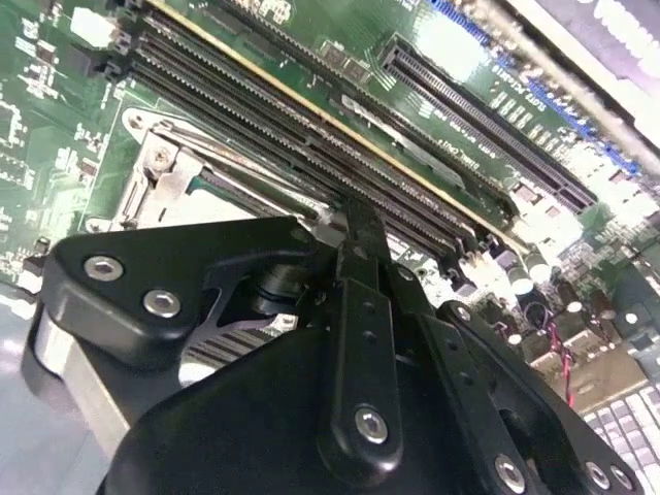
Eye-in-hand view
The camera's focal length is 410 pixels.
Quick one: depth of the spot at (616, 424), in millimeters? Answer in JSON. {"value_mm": 161}
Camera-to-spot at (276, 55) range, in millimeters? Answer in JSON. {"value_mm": 125}
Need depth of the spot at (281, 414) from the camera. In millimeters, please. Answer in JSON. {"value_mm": 66}
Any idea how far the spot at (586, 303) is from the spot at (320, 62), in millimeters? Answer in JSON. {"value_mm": 151}
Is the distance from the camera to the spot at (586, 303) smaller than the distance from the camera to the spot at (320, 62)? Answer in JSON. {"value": false}
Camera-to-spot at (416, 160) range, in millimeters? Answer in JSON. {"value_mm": 144}
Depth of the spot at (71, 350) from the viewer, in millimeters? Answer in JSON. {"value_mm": 70}
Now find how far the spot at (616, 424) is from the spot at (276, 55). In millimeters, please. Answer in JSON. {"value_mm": 187}
